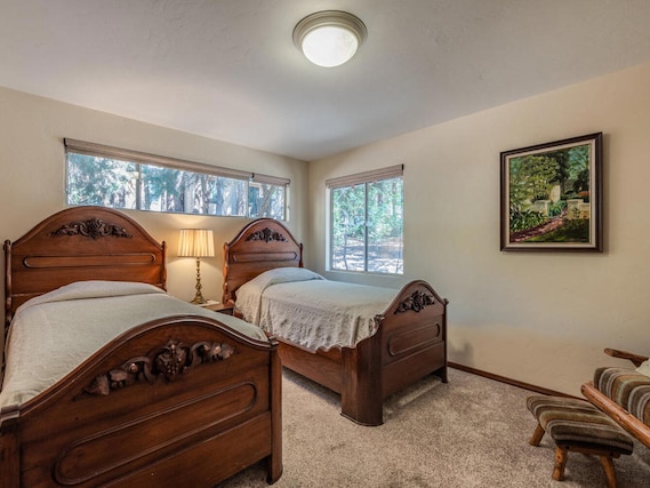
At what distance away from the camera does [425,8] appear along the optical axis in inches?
65.0

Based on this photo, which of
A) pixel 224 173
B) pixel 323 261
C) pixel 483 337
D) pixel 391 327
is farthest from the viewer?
pixel 323 261

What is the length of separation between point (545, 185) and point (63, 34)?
3.57 meters

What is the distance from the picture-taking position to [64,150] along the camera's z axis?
8.70ft

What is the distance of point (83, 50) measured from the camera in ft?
6.35

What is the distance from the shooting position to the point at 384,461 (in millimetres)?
1760

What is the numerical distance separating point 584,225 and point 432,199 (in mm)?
1278

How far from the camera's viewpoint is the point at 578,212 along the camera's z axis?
247cm

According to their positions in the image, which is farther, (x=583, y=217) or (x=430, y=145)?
(x=430, y=145)

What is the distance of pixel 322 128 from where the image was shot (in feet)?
11.0

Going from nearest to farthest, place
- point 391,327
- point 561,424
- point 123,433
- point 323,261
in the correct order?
point 123,433, point 561,424, point 391,327, point 323,261

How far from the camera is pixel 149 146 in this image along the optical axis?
3.12 m

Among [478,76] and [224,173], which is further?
[224,173]

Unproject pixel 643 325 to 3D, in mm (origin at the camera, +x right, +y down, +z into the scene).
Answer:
(2226, 567, 2243)

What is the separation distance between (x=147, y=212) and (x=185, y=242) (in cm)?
49

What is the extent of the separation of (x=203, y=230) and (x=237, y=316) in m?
0.99

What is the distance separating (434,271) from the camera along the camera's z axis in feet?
11.0

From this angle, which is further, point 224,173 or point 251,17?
point 224,173

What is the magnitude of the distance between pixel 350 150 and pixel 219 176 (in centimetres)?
172

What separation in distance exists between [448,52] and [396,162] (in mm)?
1623

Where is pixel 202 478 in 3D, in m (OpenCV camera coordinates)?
(-0.54, 1.03, 1.34)

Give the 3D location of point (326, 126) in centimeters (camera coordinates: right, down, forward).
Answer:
(1, -125, 328)

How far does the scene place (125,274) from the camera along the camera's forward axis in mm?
2826
